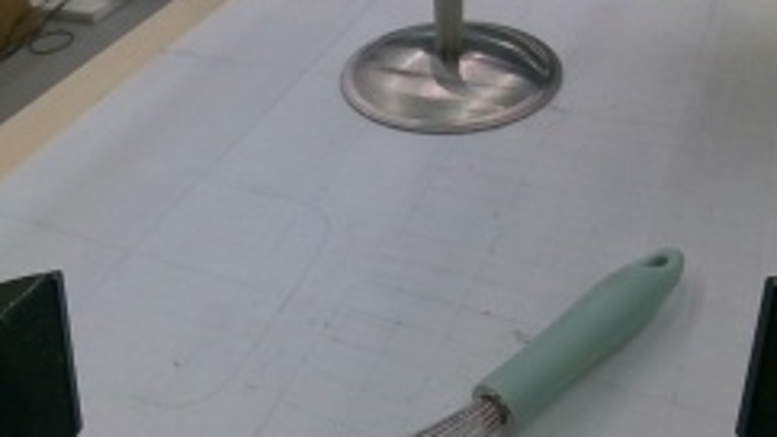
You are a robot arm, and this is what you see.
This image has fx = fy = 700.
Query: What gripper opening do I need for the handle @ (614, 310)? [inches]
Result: 0.9 in.
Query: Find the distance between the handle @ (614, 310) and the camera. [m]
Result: 0.290 m.
